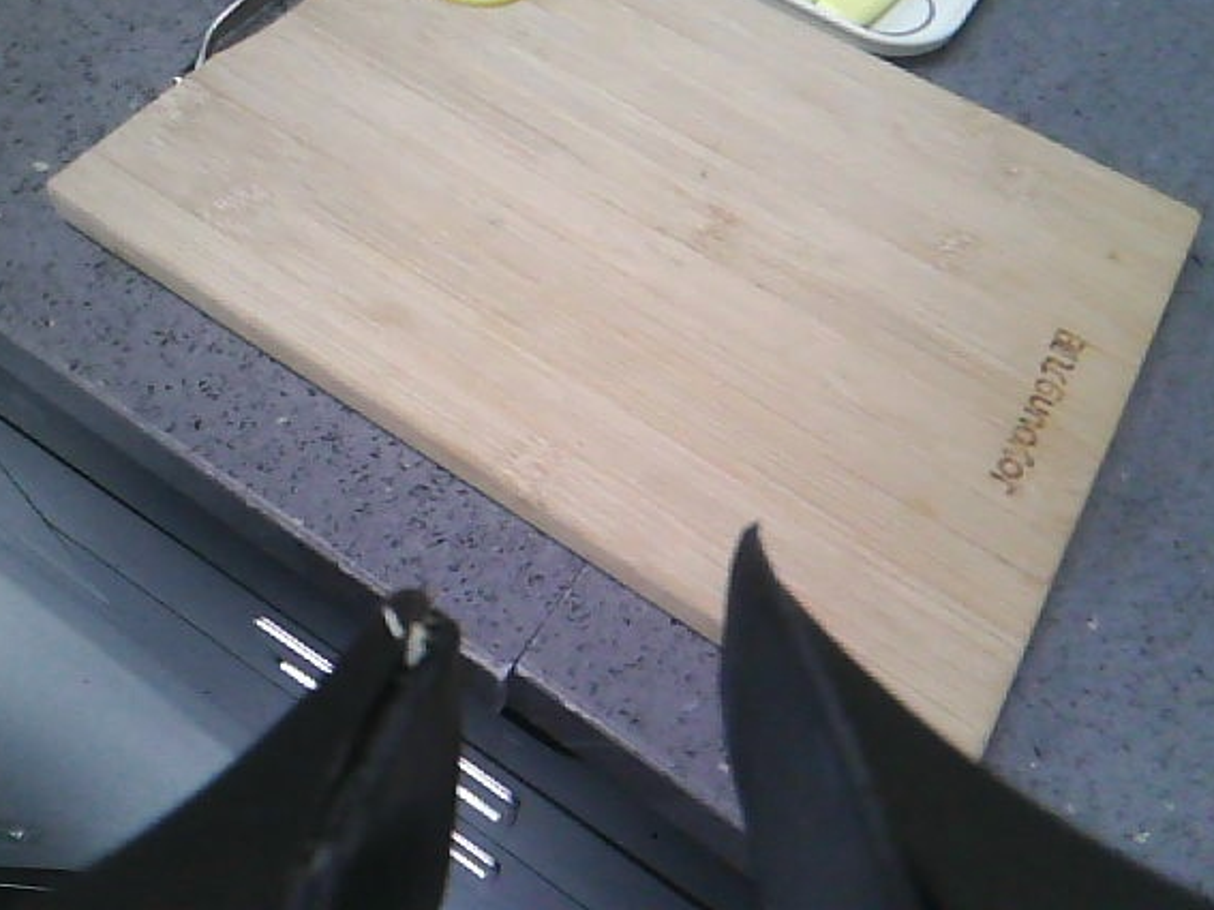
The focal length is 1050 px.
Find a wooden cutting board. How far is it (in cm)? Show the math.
Position in the image: (684, 273)
Endpoints: (218, 58), (1086, 489)
Apparent span = √((1086 - 218)² + (489 - 58)²) = 969 px
True span ≈ 32.6 cm
Distance from the camera = focal length · true span / apparent span = 1050 · 32.6 / 969 = 35.3 cm
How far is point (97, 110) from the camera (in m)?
0.386
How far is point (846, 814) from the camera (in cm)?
7.2
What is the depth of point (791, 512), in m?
0.309
